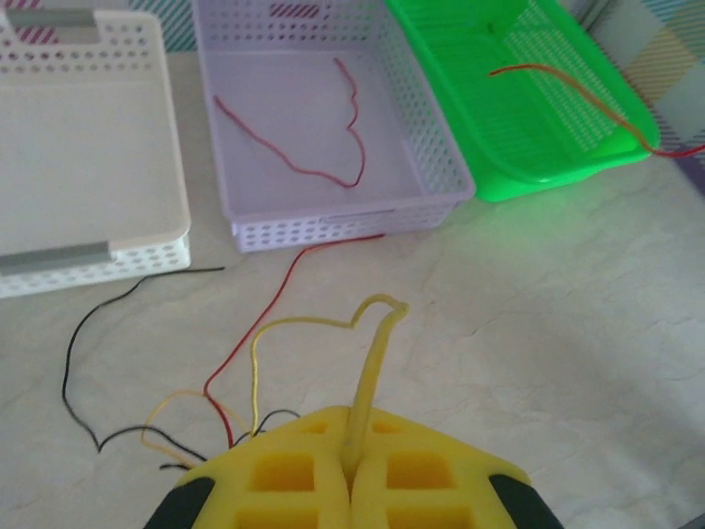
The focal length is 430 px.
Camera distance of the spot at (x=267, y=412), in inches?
~15.2 in
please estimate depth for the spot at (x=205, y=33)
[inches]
~21.4 in
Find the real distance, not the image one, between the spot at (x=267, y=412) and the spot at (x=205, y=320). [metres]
~0.106 m
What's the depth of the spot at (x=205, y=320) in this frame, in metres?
~0.414 m
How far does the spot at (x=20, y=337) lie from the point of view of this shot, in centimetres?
~37.5 cm
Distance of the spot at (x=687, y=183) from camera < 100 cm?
yes
